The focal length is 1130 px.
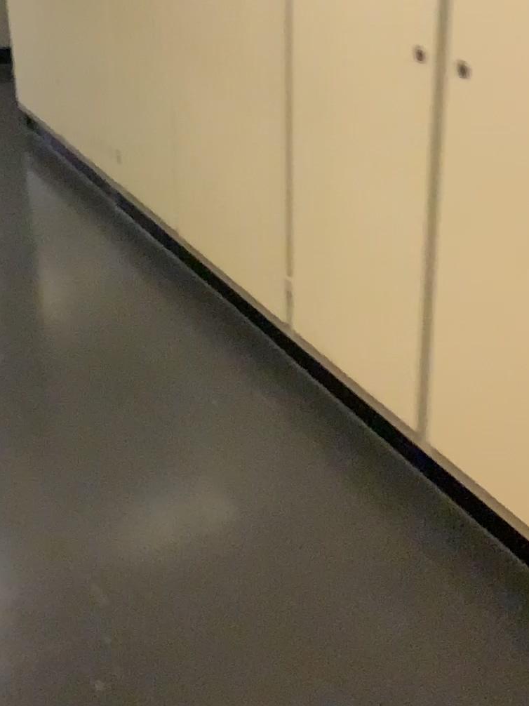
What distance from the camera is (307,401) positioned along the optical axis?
9.33 feet

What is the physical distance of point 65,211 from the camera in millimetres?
3981

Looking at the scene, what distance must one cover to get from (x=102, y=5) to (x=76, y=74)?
440 mm

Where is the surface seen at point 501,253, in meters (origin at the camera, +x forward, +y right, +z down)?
(2.02, 0.42, -0.18)

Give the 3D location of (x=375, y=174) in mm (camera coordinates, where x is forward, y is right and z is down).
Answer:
(2338, 232, -371)

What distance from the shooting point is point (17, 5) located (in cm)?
449

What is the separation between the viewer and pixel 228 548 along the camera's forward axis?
2331 millimetres

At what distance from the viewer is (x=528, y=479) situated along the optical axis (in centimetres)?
212

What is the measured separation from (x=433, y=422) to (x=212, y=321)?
102 cm

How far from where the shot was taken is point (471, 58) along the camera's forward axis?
196 cm

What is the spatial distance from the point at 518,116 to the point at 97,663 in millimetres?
1202

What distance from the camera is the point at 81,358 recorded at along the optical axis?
3034 mm

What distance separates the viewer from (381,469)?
8.43 feet

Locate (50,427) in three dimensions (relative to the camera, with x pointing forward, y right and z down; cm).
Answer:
(273, -52, 18)

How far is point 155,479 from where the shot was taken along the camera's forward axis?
254 cm

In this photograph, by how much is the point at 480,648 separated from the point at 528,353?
0.53 meters
